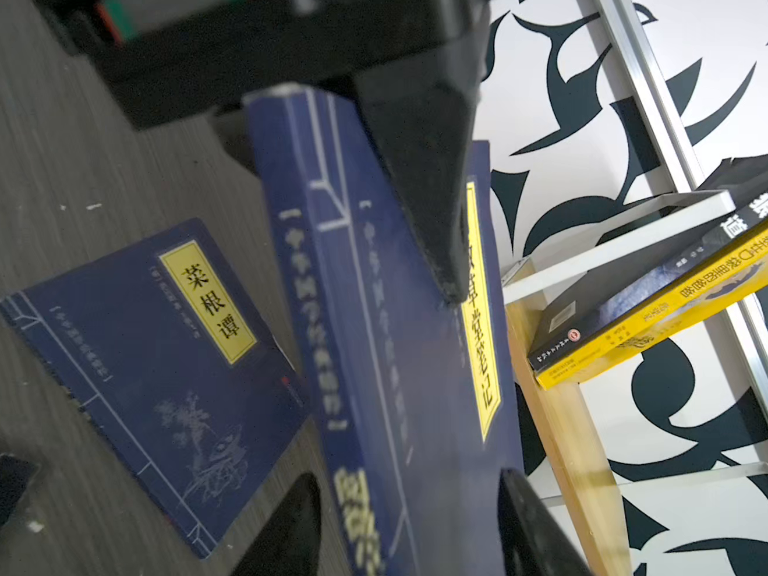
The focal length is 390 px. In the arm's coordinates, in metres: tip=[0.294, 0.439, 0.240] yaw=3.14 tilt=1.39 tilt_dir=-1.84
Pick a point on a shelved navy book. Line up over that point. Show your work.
Shelved navy book: at (147, 331)
Going straight down, the gripper lands at: (410, 489)
Offset right in the image: about -0.006 m
Offset up in the image: about 0.126 m
Image right, in the arm's axes = (cos(yaw), sin(yaw)) = (cos(3.14), sin(3.14)) = (-1.000, 0.002)
Image up, in the arm's axes = (-sin(yaw), cos(yaw)) = (-0.002, -1.000)
Move = offset right * image right + offset up * image up = -0.006 * (-1.000, 0.002) + 0.126 * (-0.002, -1.000) = (0.006, -0.126) m
Goal = tip + move = (0.294, 0.439) + (0.006, -0.126) = (0.300, 0.313) m
Distance to move = sqrt(0.006^2 + (-0.126)^2) = 0.126 m
Lined up already (within 0.02 m)? 0.126 >= 0.02, so no
